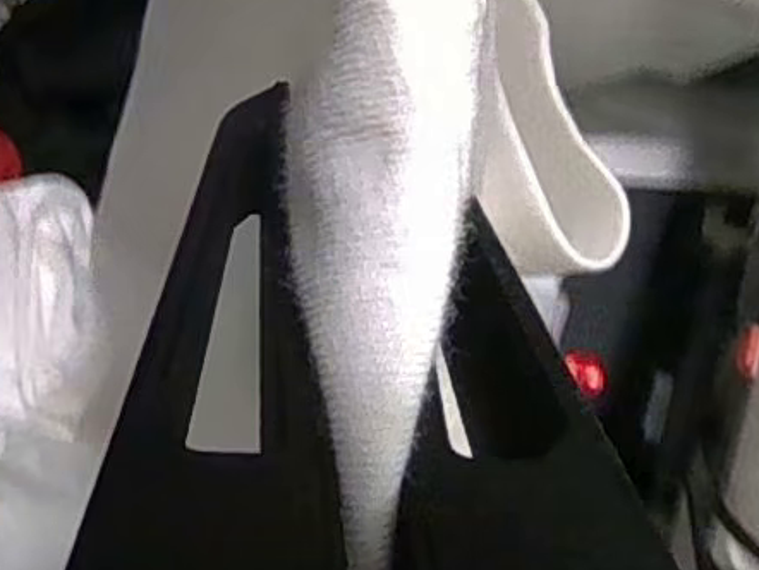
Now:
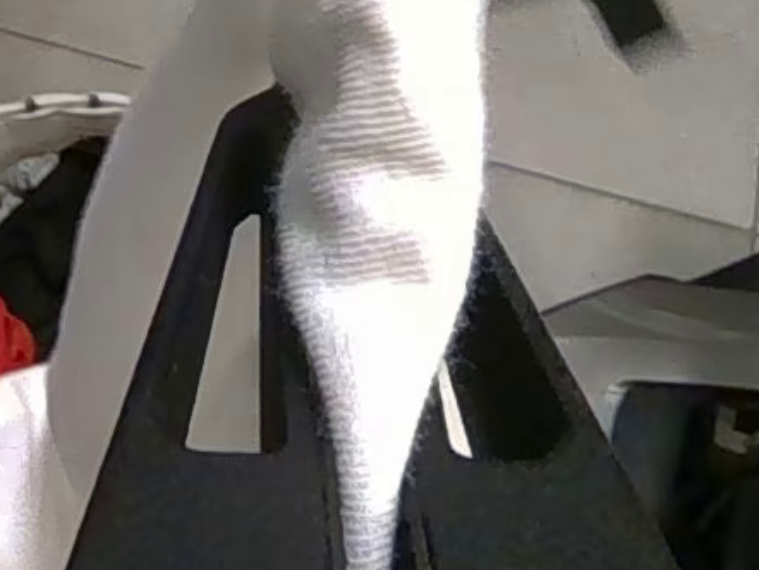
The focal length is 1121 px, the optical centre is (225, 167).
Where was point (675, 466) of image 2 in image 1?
[653, 260]
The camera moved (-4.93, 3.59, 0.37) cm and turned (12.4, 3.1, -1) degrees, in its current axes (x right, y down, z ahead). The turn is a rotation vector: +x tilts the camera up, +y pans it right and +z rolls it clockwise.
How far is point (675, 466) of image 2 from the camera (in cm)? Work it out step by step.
Same point in image 1: (653, 260)
Lens distortion: small
Without the rotation = (653, 260) rotated by (-12.4, -3.1, 1) degrees = (598, 516)
Shift in x = 598 - 675 = -77 px
Pixels from centre = 598 - 225 = 373 px
Depth = (focal length * move right - pixels from centre * move ahead) / shift = (1121 * (-4.93) - 373 * 0.37) / (-77) = (-5526.53 - 138.01) / (-77) = -5664.54 / (-77) = 73.6 cm
